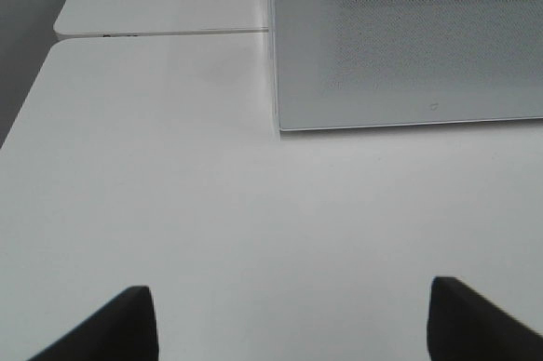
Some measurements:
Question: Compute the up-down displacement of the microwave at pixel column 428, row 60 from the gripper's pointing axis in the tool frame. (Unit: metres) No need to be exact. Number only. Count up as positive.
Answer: 0.04

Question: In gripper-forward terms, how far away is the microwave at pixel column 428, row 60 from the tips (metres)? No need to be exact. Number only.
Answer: 0.39

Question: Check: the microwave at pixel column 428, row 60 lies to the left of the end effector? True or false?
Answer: False

